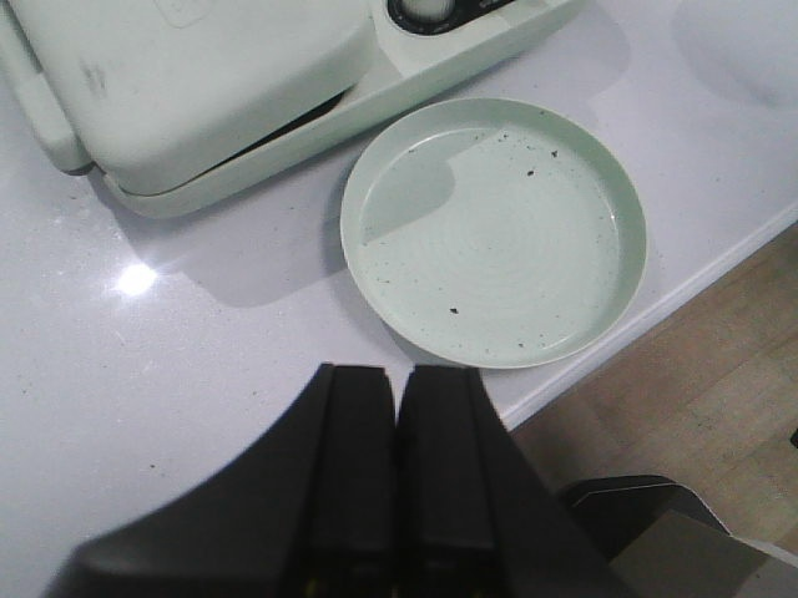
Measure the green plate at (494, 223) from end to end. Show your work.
Actual size ≈ 18.3 cm
Edge pixels: (342, 232), (645, 232)
Size in the image = 645 - 342 = 303 px
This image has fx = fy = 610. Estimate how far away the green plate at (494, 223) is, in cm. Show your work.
Distance from the camera = focal length × actual size / size in the image = 610 × 18.3 / 303 = 36.8 cm
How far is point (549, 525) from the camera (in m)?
0.074
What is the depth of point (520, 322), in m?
0.360
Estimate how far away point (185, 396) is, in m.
0.342
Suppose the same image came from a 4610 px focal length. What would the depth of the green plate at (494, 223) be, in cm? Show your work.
Distance from the camera = focal length × actual size / size in the image = 4610 × 18.3 / 303 = 278.4 cm
